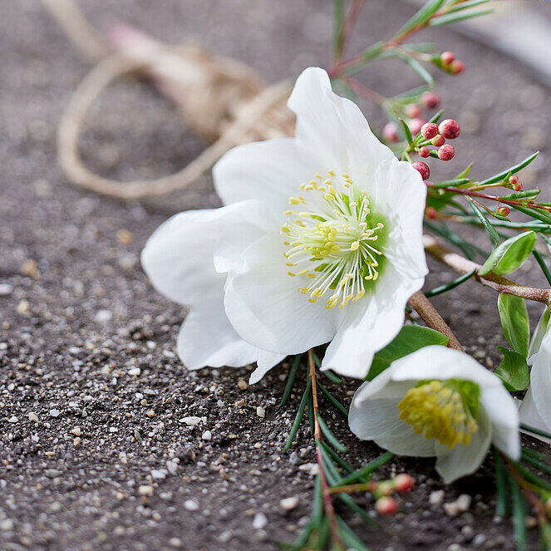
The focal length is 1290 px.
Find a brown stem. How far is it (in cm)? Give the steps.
Pixel: (320, 458)
Edges: (309, 354), (336, 544)
Span in the image = sqrt((336 - 309)^2 + (544 - 354)^2) = 192 px
Real span: about 3.8 cm
Distance from the camera = focal length * real span / span in the image = 1290 * 3.8 / 192 = 25.5 cm
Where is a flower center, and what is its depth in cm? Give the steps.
Pixel: (332, 240)
Edges: (327, 173), (341, 307)
Span in the image = sqrt((341 - 327)^2 + (307 - 173)^2) = 135 px
Real span: about 2.9 cm
Distance from the camera = focal length * real span / span in the image = 1290 * 2.9 / 135 = 27.7 cm
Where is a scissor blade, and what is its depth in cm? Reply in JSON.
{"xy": [540, 53], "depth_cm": 41.8}
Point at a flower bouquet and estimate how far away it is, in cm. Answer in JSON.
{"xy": [375, 304], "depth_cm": 26.9}
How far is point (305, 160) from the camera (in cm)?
28.3
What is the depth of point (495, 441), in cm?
25.8
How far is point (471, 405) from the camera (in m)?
0.260
